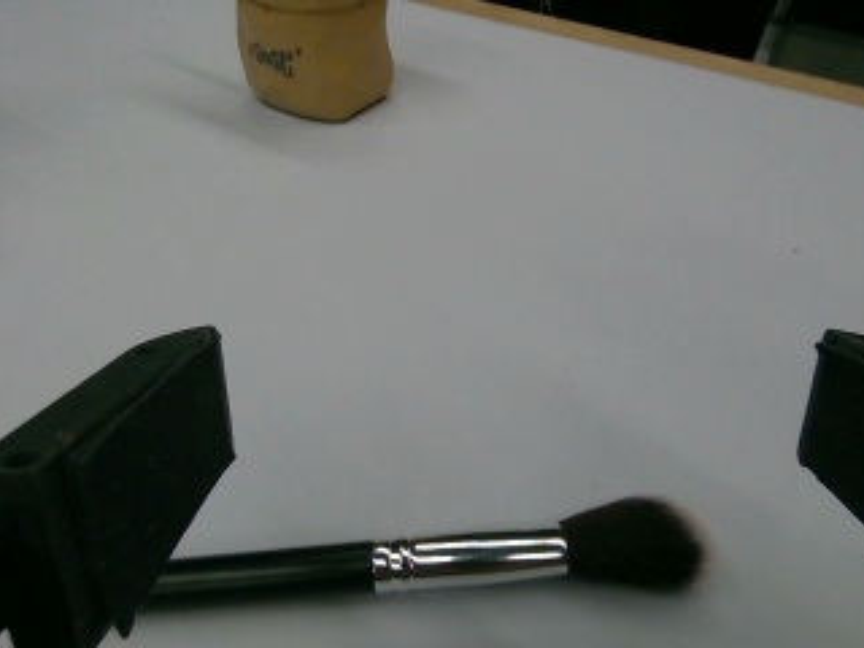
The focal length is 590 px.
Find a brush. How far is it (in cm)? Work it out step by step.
Pixel: (627, 544)
Endpoints: (254, 552), (699, 543)
Size in pixels = sqrt((699 - 254)**2 + (552 - 543)**2) = 445 px
True size ~ 10.6 cm
Distance = focal length * true size / size in pixels = 590 * 10.6 / 445 = 14.1 cm
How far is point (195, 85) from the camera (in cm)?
35.5
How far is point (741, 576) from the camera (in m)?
0.148
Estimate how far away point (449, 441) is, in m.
0.175
